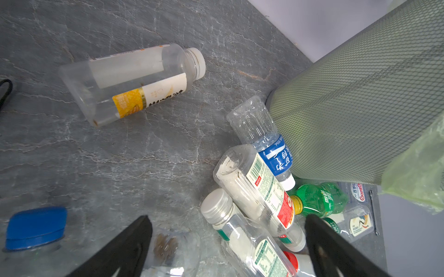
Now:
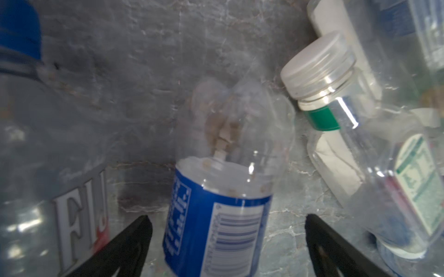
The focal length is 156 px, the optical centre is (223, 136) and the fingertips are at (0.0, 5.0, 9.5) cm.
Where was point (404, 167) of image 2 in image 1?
[258, 259]
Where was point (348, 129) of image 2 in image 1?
[235, 239]
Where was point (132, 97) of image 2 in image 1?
[107, 234]
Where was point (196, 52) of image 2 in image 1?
[152, 198]
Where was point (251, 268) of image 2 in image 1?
out of view
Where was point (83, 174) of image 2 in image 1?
out of view
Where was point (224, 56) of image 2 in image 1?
[169, 197]
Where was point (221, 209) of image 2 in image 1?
out of view
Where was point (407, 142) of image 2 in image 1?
[258, 245]
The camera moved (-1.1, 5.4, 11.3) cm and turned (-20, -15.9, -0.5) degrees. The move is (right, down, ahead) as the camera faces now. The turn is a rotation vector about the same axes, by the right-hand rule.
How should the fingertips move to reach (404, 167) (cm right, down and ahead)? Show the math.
Match in image 1: (258, 259)
Lens distortion: small
With the camera's turn undone = (258, 259) rotated by (20, 15.9, 0.5) degrees = (296, 195)
Shift in x = 296 − 404 = -108 px
Pixels from centre = 296 − 223 = 73 px
Depth = (focal length × move right − pixels from centre × move ahead) / shift = (156 × (-1.1) − 73 × 11.3) / (-108) = (-171.6 − 824.9) / (-108) = -996.5 / (-108) = 9.2 cm
Right of the camera = (x − centre x) × depth / focal length = (404 − 223) × 9.2 / 156 = 10.7 cm
Down from the camera = (y − centre y) × depth / focal length = (167 − 136) × 9.2 / 156 = 1.8 cm
From the fingertips = (right, down, depth) − fingertips = (10.7, 1.8, 9.2) − (0.0, 5.0, 9.5) = (10.7, -3.2, -0.3) cm
Between the fingers? no
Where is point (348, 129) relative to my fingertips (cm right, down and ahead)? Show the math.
Match in image 1: (235, 239)
Lens distortion: small
With the camera's turn undone = (235, 239) rotated by (20, 15.9, 0.5) degrees = (275, 177)
Shift in x = 275 − 348 = -73 px
Pixels from centre = 275 − 223 = 52 px
Depth = (focal length × move right − pixels from centre × move ahead) / shift = (156 × (-1.1) − 52 × 11.3) / (-73) = (-171.6 − 587.6) / (-73) = -759.2 / (-73) = 10.4 cm
Right of the camera = (x − centre x) × depth / focal length = (348 − 223) × 10.4 / 156 = 8.3 cm
Down from the camera = (y − centre y) × depth / focal length = (129 − 136) × 10.4 / 156 = -0.5 cm
From the fingertips = (right, down, depth) − fingertips = (8.3, -0.5, 10.4) − (0.0, 5.0, 9.5) = (8.3, -5.5, 0.9) cm
Between the fingers? no
